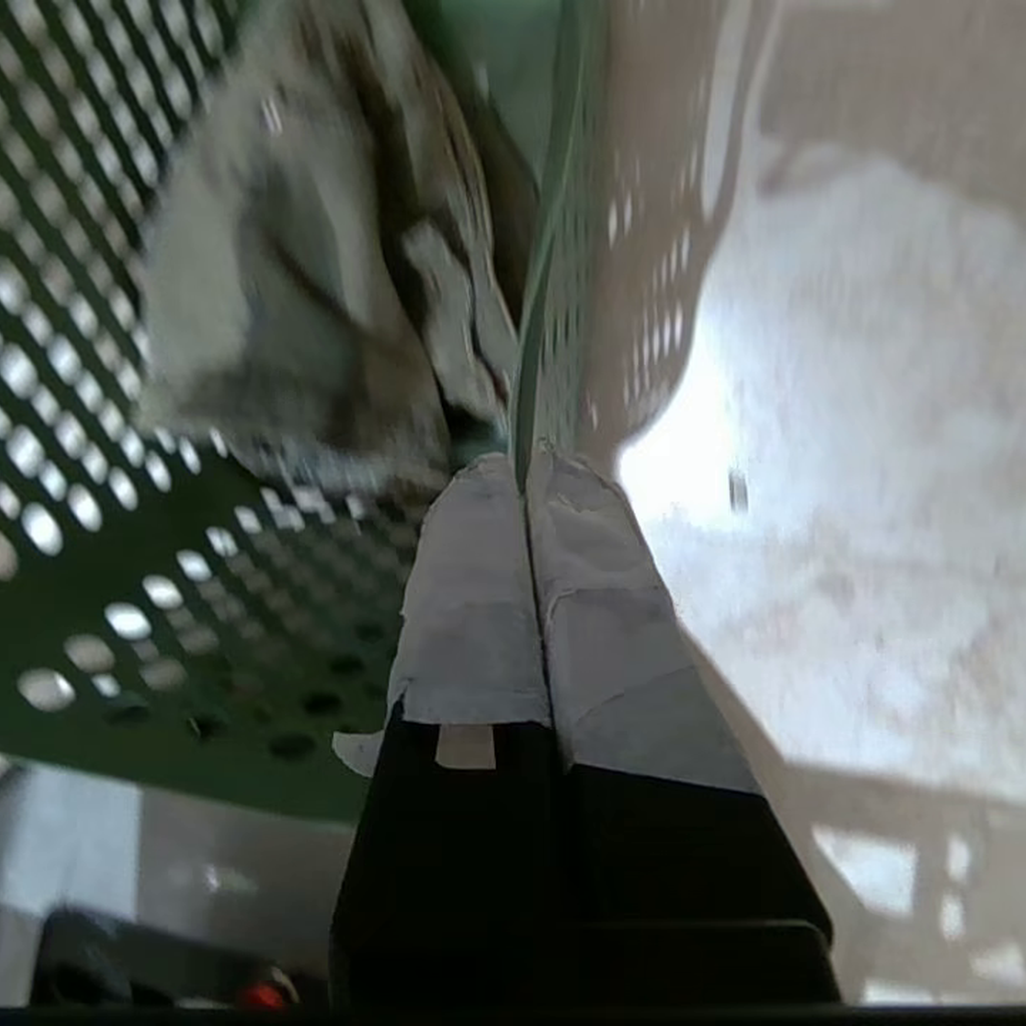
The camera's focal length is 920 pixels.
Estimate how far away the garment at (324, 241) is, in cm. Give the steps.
Physical span: about 18.0 cm
Opposite edges: (154, 226), (494, 256)
Span in pixels = sqrt((494 - 154)^2 + (256 - 226)^2) = 341 px
Distance = focal length * physical span / span in pixels = 920 * 18.0 / 341 = 48.6 cm
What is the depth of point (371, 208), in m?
0.465
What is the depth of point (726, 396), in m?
0.549
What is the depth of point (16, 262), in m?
0.421
